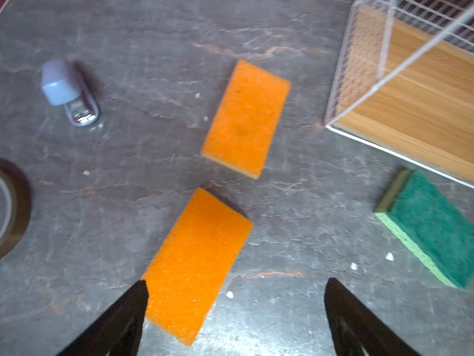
Ignoring horizontal offset, is the dark green sponge at (414, 210) down or up from the orange rectangular sponge at (185, 273) in the frame?
up
Looking at this image, is the orange rectangular sponge at (185, 273) placed to the right or the left of the dark green sponge at (414, 210)?
left
Is a 15 centimeters forward movement of the gripper going to undershoot the orange rectangular sponge at (185, 273) with the fingertips? Reply YES or NO.
NO
